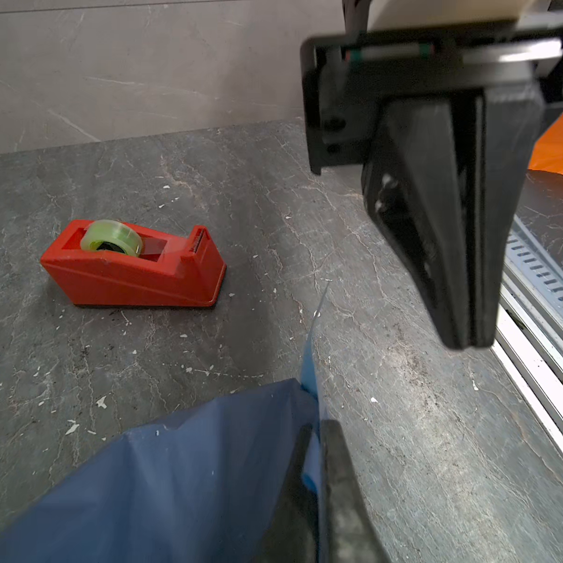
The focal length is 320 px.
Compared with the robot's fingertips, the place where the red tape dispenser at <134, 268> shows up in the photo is higher.
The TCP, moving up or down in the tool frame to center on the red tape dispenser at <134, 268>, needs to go 46 millimetres down.
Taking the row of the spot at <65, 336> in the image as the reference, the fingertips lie below it.
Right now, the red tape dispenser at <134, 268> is 273 millimetres from the gripper tips.
